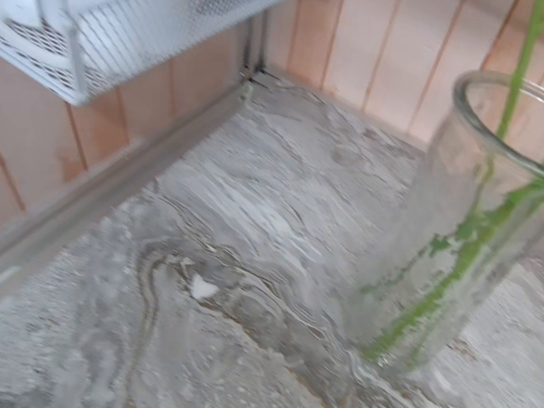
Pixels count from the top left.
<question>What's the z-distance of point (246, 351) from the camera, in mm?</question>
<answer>279 mm</answer>
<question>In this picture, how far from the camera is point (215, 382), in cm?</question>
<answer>26.3 cm</answer>
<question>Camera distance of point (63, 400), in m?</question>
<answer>0.250 m</answer>
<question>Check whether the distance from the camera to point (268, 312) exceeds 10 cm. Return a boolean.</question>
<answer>True</answer>
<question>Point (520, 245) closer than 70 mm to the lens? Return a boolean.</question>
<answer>False</answer>
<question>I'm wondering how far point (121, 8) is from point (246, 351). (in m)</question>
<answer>0.207 m</answer>
